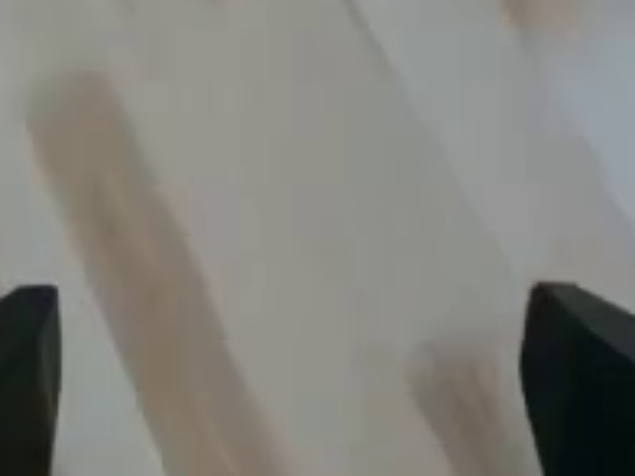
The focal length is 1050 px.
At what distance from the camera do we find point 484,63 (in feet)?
1.188

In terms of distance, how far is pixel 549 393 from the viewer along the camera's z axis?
103 mm

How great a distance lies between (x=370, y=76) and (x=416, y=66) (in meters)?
0.016

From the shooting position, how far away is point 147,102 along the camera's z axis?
38.7 centimetres

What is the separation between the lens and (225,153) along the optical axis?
379mm

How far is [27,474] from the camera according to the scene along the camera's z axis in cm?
9.1

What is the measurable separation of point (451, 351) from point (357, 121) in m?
0.084

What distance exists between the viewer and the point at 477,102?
1.186 feet

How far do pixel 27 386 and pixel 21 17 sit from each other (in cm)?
34.3

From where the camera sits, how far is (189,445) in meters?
0.372

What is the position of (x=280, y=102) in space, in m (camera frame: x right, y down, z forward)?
(-0.014, -0.049, 0.376)

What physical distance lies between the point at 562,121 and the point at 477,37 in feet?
0.132

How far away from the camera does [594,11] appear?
1.167 ft

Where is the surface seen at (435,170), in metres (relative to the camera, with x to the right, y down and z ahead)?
(0.039, -0.024, 0.362)

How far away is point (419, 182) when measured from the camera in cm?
36.3

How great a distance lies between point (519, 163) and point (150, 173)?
13.1 cm

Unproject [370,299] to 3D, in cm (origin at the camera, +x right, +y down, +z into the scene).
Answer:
(1.7, 2.0, 36.3)
